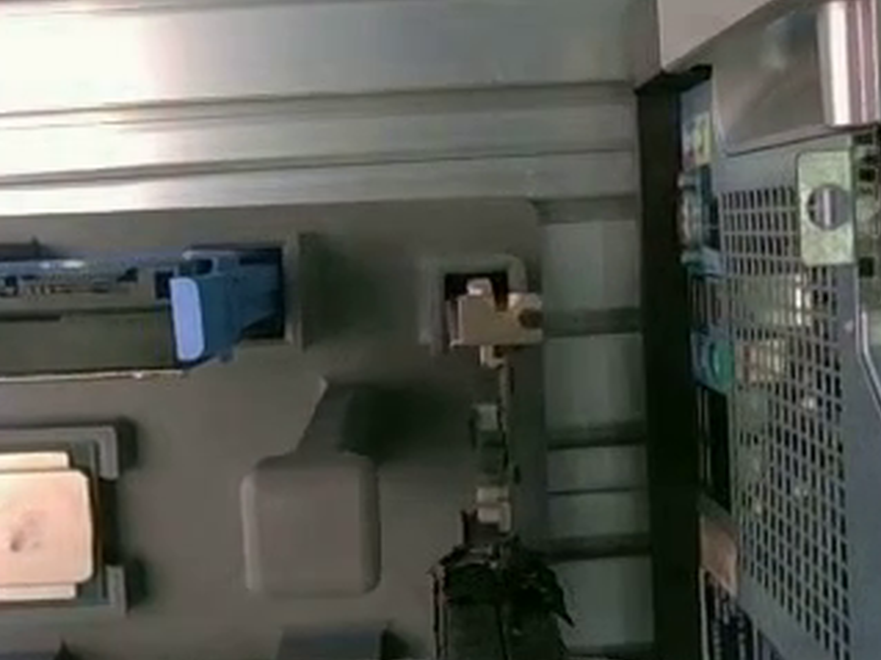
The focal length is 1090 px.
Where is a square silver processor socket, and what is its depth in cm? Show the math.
Position in the image: (26, 503)
Edges: (28, 454), (28, 600)
Size in the image = 600 − 454 = 146 px
True size ≈ 4.9 cm
Depth = focal length × true size ÷ size in the image = 1090 × 4.9 ÷ 146 = 36.6 cm
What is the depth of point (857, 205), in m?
0.226
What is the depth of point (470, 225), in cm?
37.2
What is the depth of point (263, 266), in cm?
30.7
